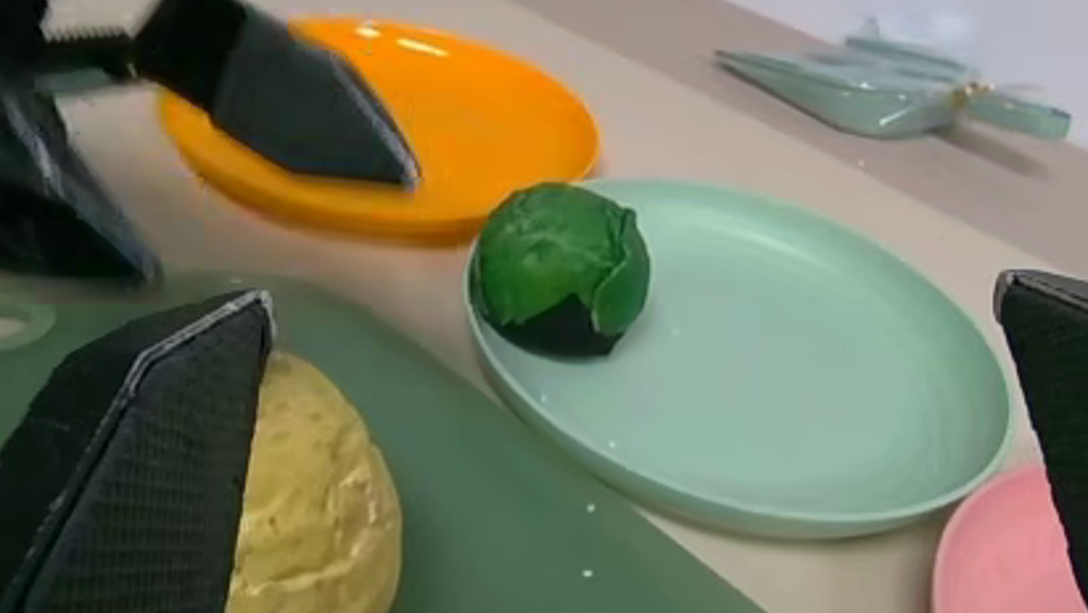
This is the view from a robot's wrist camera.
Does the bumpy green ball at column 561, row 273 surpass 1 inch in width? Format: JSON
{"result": true}

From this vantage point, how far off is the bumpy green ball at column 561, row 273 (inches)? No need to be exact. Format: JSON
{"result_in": 13}

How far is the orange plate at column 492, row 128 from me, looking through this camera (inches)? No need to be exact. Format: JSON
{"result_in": 20}

